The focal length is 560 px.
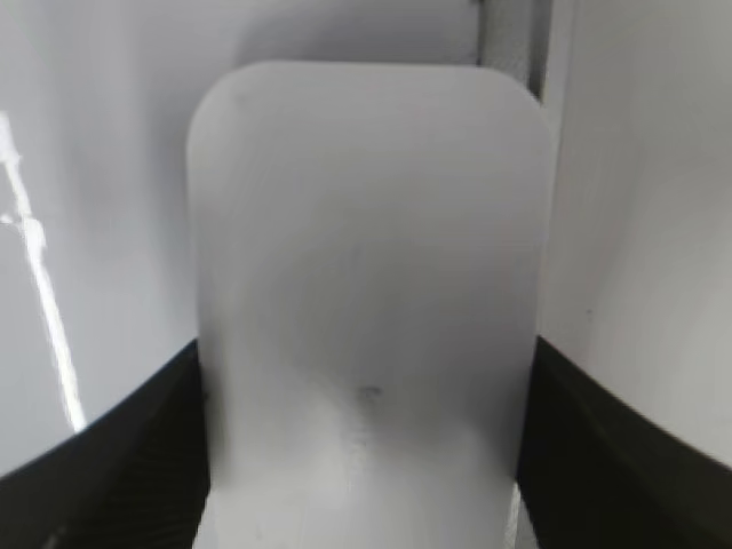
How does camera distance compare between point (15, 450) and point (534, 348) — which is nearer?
point (534, 348)

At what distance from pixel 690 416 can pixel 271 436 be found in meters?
0.126

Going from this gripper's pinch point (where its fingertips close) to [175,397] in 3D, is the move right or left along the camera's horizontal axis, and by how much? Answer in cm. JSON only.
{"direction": "left", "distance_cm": 3.0}

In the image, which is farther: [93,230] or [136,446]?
[93,230]

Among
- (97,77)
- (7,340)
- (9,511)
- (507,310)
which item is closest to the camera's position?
(9,511)

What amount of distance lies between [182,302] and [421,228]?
8.0 centimetres

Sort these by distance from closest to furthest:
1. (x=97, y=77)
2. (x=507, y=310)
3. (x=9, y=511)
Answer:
(x=9, y=511) → (x=507, y=310) → (x=97, y=77)

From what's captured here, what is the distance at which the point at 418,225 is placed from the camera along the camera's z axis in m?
0.094

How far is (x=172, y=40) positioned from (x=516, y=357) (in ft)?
0.316

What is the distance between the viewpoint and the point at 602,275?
14.6cm

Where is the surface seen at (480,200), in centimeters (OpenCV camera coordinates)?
(1.9, -0.9, 9.4)

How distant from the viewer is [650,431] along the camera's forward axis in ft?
0.271

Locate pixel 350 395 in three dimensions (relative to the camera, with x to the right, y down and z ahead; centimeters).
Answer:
(-0.3, 2.5, 10.1)

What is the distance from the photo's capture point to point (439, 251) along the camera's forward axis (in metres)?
0.095

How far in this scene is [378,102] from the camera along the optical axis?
0.296 feet

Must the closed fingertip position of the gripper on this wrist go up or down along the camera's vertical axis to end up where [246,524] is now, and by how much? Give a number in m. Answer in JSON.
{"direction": "down", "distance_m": 0.026}

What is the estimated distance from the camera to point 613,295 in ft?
0.486

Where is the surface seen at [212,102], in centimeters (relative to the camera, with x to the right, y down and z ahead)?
(-2.5, -2.5, 9.2)

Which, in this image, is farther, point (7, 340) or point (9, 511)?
point (7, 340)

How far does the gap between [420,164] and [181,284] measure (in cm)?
8.1

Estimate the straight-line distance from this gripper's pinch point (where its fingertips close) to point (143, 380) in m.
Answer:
0.073

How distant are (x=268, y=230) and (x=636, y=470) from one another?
0.064 m

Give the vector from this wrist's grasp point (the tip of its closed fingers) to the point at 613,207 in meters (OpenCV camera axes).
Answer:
(0.061, -0.037, 0.018)

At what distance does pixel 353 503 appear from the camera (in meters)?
0.106

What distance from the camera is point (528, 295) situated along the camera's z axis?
99mm

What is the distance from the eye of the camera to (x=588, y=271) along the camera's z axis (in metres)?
0.146

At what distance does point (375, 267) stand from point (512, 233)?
24 millimetres
